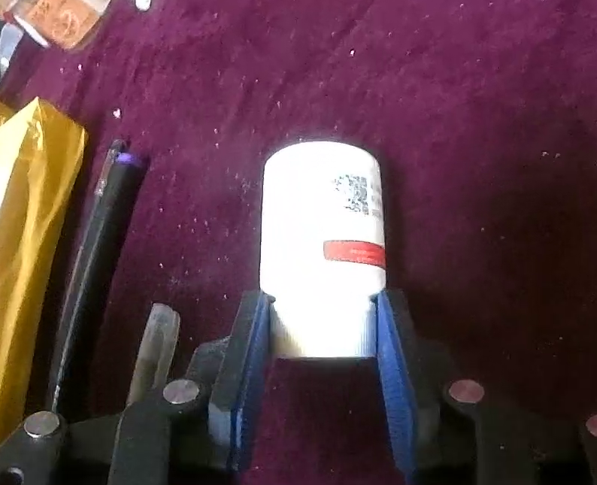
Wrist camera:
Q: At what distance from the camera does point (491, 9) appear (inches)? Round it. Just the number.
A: 6
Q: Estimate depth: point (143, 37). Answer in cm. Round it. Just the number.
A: 28
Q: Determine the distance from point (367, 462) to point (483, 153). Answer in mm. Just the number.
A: 96
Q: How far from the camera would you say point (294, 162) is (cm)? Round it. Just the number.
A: 13
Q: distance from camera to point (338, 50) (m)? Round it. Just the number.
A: 0.18
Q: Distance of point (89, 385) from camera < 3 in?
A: No.
